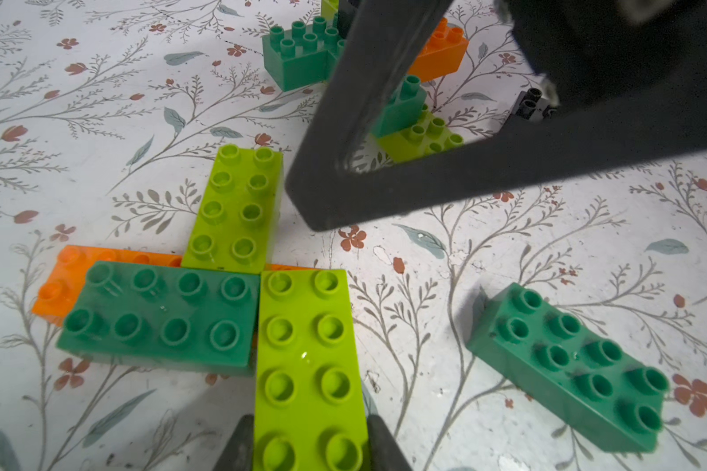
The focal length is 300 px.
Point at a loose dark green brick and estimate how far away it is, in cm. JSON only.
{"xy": [571, 367], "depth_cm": 11.9}
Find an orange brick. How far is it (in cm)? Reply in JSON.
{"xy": [59, 284], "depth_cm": 11.8}
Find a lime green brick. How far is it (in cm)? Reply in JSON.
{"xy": [311, 367], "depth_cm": 8.6}
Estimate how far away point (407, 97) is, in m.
0.168
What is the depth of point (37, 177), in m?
0.178
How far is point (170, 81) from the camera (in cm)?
22.5
